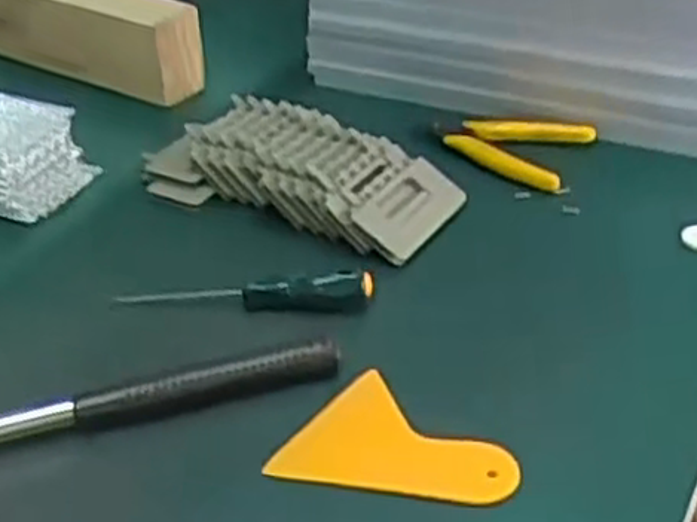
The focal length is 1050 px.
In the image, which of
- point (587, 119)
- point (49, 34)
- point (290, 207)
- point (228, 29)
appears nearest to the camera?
point (290, 207)

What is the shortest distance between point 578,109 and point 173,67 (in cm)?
28.6

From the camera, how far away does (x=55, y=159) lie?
0.681 metres

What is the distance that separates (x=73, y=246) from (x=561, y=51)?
34.4 cm

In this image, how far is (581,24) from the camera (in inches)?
27.48

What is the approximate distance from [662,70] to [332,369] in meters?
0.319

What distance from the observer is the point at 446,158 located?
688mm

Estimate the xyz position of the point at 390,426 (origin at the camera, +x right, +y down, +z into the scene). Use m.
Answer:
(0.020, 0.077, 0.487)

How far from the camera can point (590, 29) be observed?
69.7 centimetres

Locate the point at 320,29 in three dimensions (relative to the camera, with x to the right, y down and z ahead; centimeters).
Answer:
(-2.1, -17.3, 79.5)

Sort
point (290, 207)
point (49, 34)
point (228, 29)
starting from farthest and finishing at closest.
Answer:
1. point (228, 29)
2. point (49, 34)
3. point (290, 207)

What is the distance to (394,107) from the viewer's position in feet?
2.579

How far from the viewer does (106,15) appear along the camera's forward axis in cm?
80.2

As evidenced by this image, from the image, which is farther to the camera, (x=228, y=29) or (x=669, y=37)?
(x=228, y=29)

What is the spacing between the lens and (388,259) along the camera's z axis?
610 mm

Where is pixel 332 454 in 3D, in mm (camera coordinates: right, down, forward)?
(-7, 87, 468)

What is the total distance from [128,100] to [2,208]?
0.621 feet

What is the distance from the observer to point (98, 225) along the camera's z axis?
664mm

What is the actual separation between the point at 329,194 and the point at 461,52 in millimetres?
184

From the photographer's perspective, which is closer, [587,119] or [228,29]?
[587,119]

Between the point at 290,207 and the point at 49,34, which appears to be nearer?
the point at 290,207

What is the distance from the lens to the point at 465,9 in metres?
0.718

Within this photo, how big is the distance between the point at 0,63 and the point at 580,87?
0.494 meters
